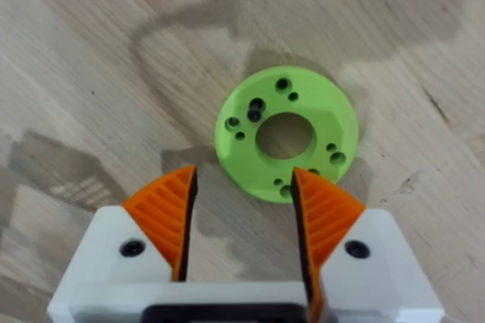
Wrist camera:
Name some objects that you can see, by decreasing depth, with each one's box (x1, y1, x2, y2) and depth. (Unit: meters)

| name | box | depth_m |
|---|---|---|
| green plastic ring | [215, 66, 358, 203] | 0.206 |
| black screw | [247, 109, 261, 122] | 0.198 |
| black screw | [119, 240, 146, 258] | 0.095 |
| black screw | [345, 240, 371, 259] | 0.094 |

